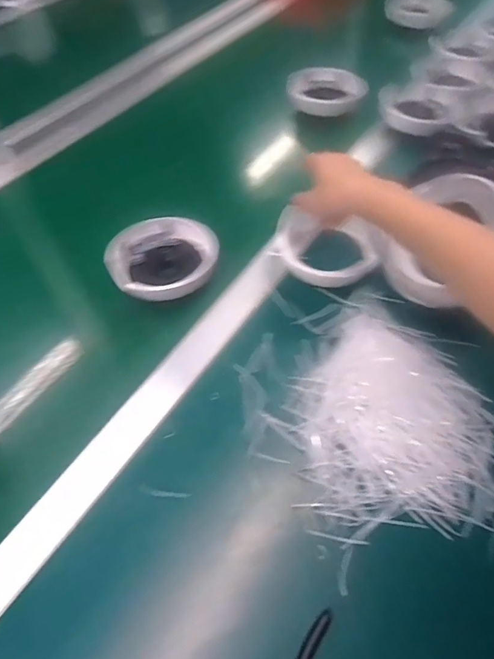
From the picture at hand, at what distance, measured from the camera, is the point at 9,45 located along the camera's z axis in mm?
1112

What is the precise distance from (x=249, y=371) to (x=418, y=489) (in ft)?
0.617

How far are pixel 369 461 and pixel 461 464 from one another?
0.082m

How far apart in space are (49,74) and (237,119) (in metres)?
0.556

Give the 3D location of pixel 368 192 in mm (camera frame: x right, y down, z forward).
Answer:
(109, -122, 390)

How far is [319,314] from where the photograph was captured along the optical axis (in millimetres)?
486

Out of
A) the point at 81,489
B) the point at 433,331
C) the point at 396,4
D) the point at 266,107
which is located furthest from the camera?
the point at 266,107

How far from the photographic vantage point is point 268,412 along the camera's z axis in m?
0.418

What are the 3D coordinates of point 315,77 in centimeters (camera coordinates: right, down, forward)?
(11.7, -42.8, 74.1)

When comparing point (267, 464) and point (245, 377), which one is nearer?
point (267, 464)

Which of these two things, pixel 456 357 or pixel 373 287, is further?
pixel 373 287

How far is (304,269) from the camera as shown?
519mm

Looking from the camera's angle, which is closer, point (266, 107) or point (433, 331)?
point (433, 331)

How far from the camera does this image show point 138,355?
3.656 feet

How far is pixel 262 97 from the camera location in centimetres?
107.8

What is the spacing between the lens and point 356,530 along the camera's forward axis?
1.181 ft

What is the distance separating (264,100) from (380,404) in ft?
3.065

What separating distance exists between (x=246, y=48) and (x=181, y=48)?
15.0 centimetres

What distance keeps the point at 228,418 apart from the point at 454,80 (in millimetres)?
698

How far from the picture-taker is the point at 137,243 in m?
0.531

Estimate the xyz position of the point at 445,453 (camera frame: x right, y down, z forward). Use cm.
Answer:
(17.9, 11.2, 38.9)

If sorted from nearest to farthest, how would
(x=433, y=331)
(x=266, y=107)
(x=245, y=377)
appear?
(x=245, y=377), (x=433, y=331), (x=266, y=107)

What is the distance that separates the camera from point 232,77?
3.372 feet
